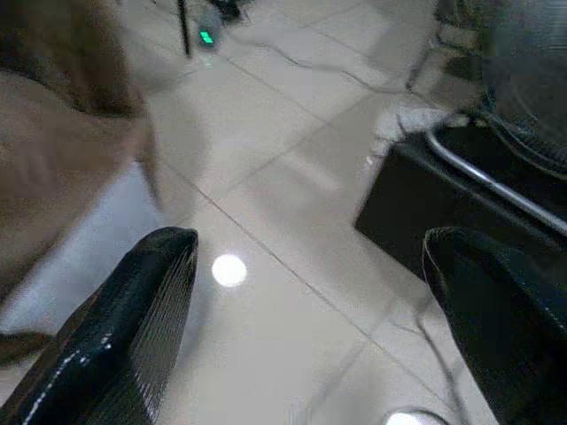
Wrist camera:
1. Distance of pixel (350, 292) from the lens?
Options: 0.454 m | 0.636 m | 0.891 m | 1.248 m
0.891 m
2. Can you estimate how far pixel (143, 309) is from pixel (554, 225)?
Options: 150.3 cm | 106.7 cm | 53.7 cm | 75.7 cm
75.7 cm
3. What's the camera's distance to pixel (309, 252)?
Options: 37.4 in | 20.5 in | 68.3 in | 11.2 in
37.4 in
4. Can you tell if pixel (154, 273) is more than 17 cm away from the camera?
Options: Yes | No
No
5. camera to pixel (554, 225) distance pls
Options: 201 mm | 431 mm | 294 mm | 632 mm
632 mm
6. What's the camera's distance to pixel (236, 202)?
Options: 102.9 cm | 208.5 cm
102.9 cm
